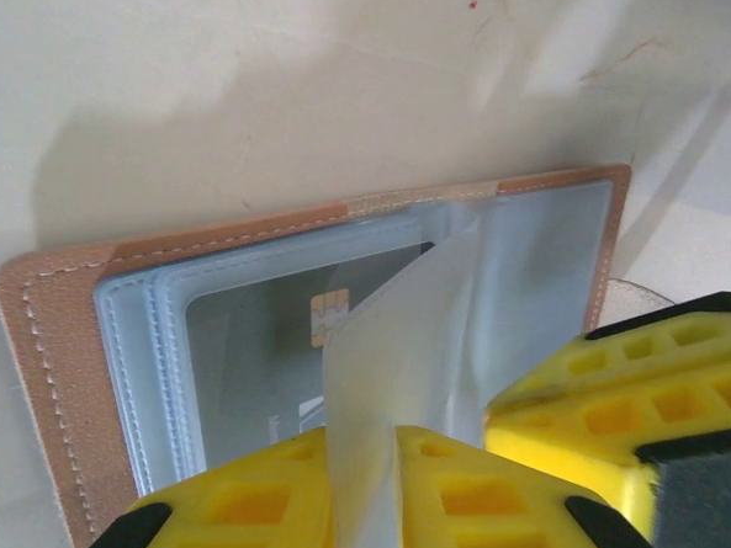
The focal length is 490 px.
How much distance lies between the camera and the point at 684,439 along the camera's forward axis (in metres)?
0.08

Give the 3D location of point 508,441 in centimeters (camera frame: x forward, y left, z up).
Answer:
(10.4, -3.1, -3.6)

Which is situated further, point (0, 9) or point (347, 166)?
point (347, 166)

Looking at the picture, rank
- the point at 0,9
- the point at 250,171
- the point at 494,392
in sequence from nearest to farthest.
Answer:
the point at 0,9 → the point at 250,171 → the point at 494,392

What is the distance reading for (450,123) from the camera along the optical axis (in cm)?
10.8

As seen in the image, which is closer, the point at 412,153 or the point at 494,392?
the point at 412,153

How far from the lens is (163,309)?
0.258 feet

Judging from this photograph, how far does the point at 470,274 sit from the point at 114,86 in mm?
89

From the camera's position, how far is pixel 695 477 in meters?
0.08

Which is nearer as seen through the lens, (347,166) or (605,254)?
(347,166)

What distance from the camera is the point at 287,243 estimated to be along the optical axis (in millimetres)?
89

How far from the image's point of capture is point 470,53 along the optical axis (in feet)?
0.34

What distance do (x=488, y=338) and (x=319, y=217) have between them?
6.9 centimetres

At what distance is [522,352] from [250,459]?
101 millimetres

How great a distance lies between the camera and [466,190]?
0.12 metres

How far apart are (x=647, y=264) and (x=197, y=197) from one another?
6.99 inches

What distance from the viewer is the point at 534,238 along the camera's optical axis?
5.35 inches

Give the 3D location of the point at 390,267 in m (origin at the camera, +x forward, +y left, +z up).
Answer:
(0.104, -0.005, 0.001)

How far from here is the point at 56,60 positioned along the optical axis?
6.5cm

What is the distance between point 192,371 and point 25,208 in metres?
0.04

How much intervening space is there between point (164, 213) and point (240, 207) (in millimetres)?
13

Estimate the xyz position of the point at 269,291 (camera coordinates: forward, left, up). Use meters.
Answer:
(0.088, 0.018, -0.003)

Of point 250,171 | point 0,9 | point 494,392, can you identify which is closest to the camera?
point 0,9
